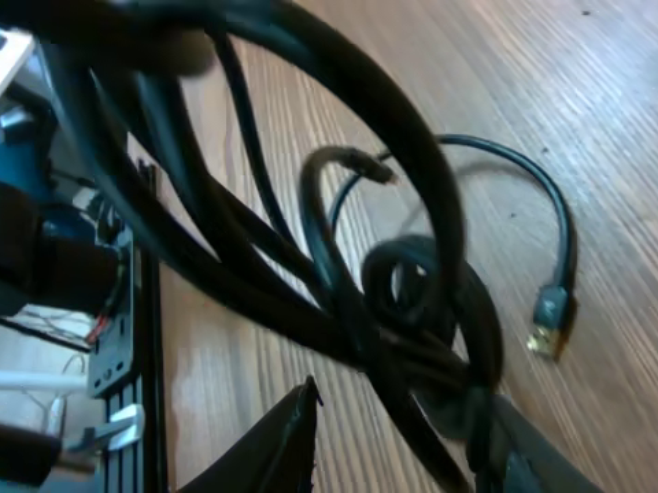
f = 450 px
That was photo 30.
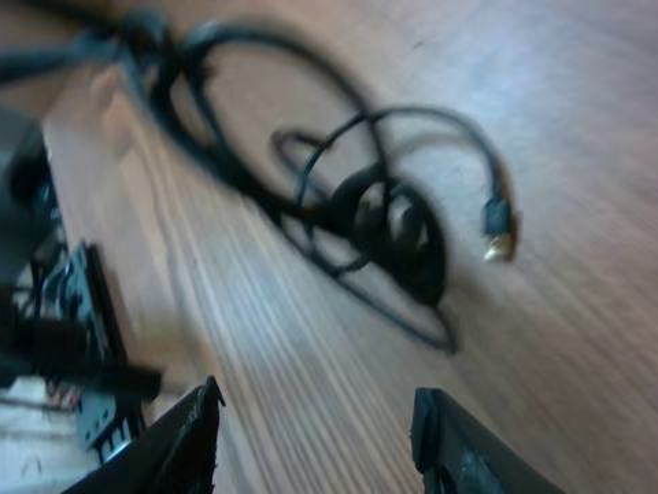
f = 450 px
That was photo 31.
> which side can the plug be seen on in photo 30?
Right.
